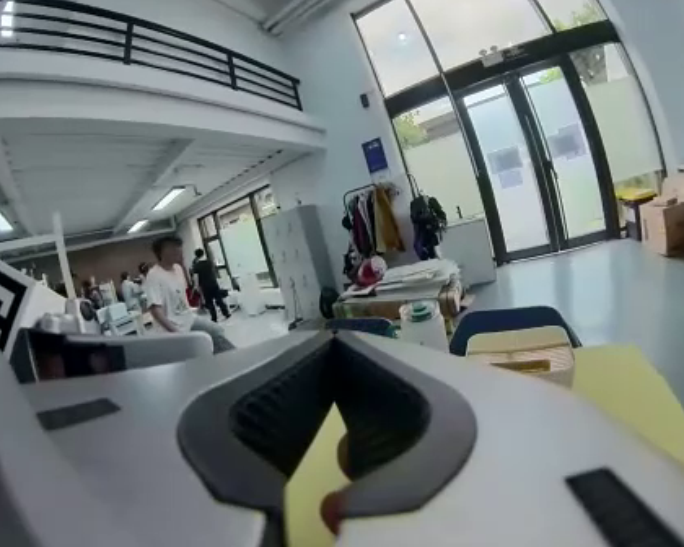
Q1. camera distance: the point at (241, 261) less than the point at (349, 253)?
A. No
B. Yes
A1. A

Q2. Quick one: depth of the point at (416, 119)?
A. 4.7 feet
B. 9.8 feet
A2. B

Q3. Can you tell how far the point at (451, 170) is from the camera?
A. 9.8 feet
B. 17.2 feet
C. 5.6 feet
A3. A

Q4. distance from camera to the point at (372, 282)?
A. 4.2 feet
B. 8.7 feet
A4. B

Q5. Say the depth of the point at (484, 13).
A. 12.6 feet
B. 6.2 feet
A5. B

Q6. What is the distance between the camera and the point at (206, 23)?
A. 4.0 feet
B. 6.3 feet
A6. B

